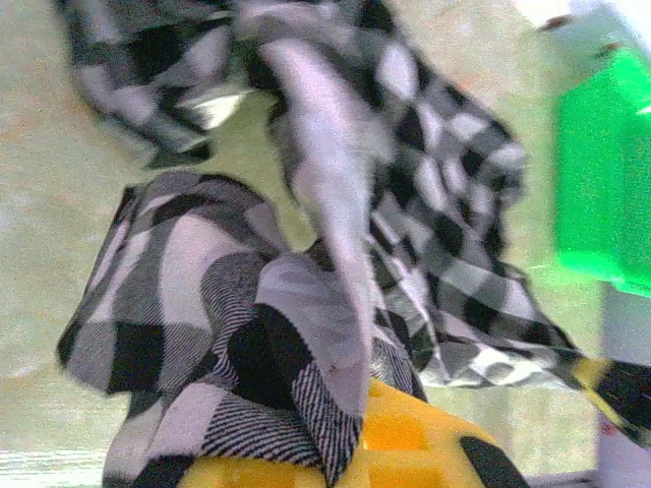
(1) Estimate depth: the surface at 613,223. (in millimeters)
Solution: 567 mm
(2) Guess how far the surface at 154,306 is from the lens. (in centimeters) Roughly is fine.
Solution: 13 cm
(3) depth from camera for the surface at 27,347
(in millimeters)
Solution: 253 mm
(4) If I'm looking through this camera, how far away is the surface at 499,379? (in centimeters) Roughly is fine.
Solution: 38 cm
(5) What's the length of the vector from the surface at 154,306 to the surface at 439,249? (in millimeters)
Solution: 358 mm
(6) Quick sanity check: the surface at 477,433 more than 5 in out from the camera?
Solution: no
